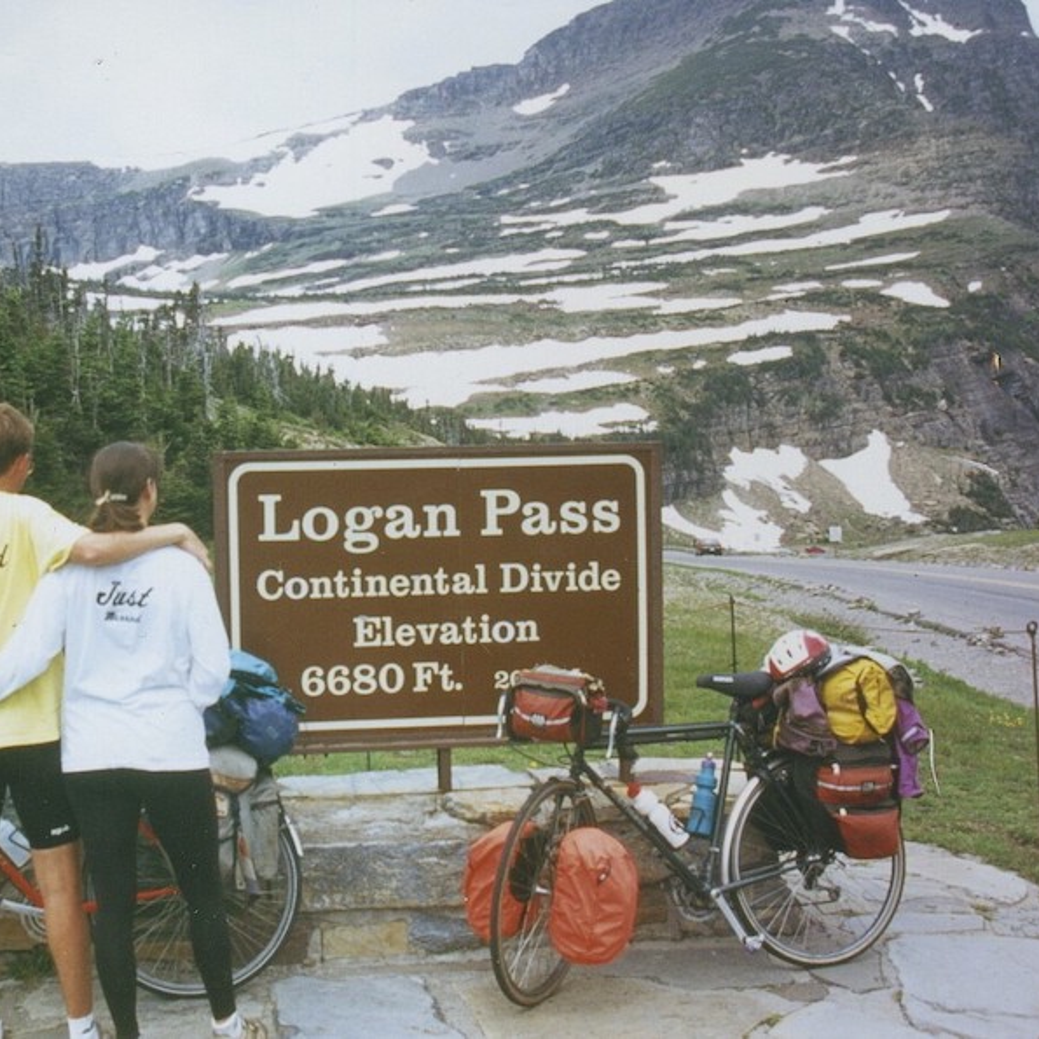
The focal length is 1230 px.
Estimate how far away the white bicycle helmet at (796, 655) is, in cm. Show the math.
Endpoints: (762, 667), (831, 643)
Real size ~ 26.3 cm
Size in the image = sqrt((831 - 762)**2 + (667 - 643)**2) = 73 px
Depth = focal length * real size / size in the image = 1230 * 26.3 / 73 = 443.1 cm
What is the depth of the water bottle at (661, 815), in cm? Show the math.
Endpoints: (628, 785), (686, 843)
Real size ~ 30.0 cm
Size in the image = sqrt((686 - 628)**2 + (843 - 785)**2) = 82 px
Depth = focal length * real size / size in the image = 1230 * 30.0 / 82 = 450.0 cm
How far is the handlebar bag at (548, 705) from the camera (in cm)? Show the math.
Endpoints: (500, 704), (610, 704)
Real size ~ 38.1 cm
Size in the image = 610 - 500 = 110 px
Depth = focal length * real size / size in the image = 1230 * 38.1 / 110 = 426.0 cm
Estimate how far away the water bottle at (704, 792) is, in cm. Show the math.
Endpoints: (709, 756), (698, 837)
Real size ~ 30.5 cm
Size in the image = sqrt((709 - 698)**2 + (837 - 756)**2) = 82 px
Depth = focal length * real size / size in the image = 1230 * 30.5 / 82 = 457.5 cm
